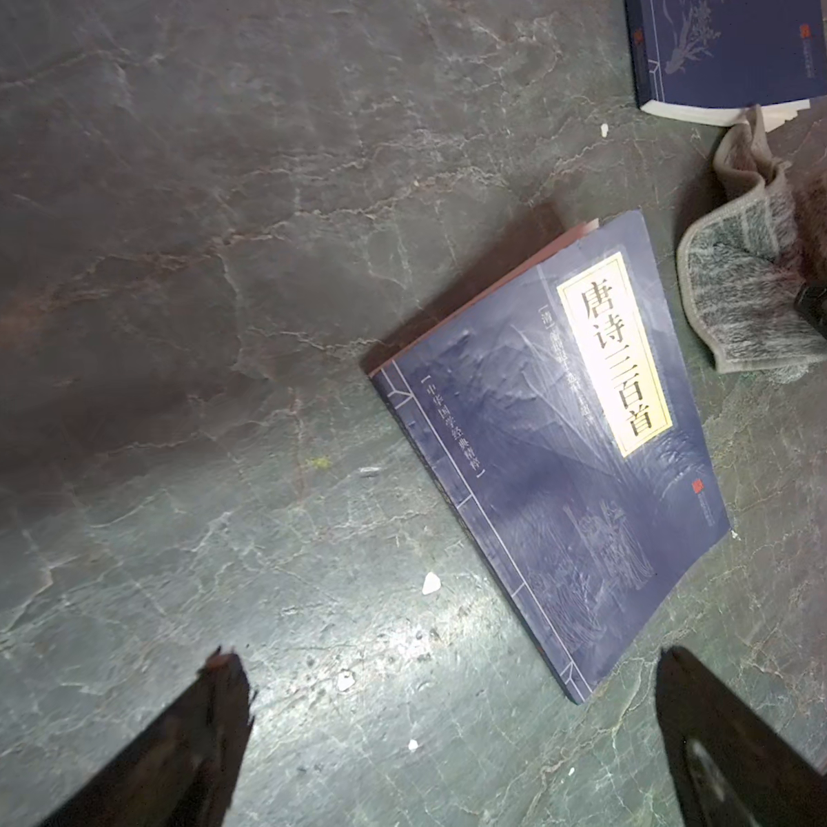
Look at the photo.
Q1. What distance is the book located at <538, 397> from the camera at?
A1. It's 0.218 m away.

Q2. please estimate depth for the grey cloth
A2. 0.276 m, roughly.

Q3. What's the distance between the grey cloth located at <782, 236> and the book located at <538, 397>?
A3. Looks like 0.190 m.

Q4. Report the longest visible dimension of the yellow label.
A4. Maybe 0.089 m.

